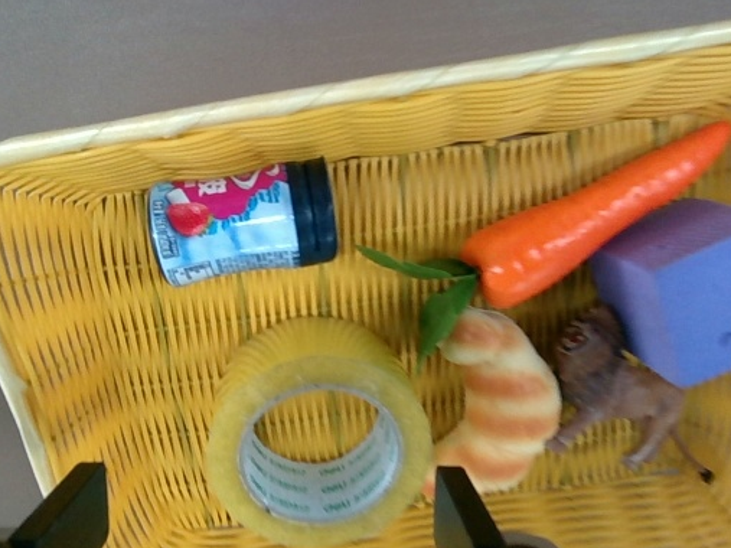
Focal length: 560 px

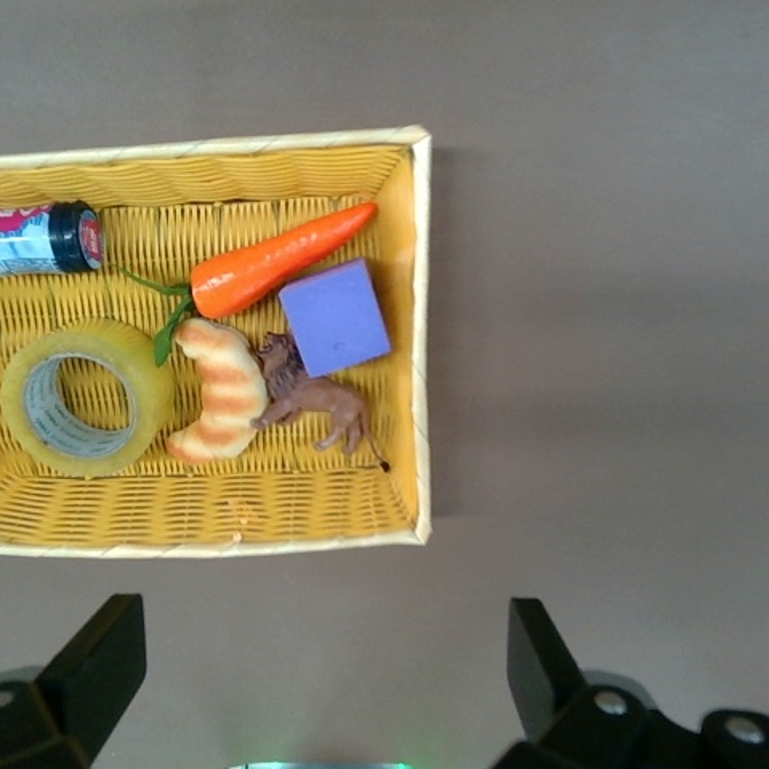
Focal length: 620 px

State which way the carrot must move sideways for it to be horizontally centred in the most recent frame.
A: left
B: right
B
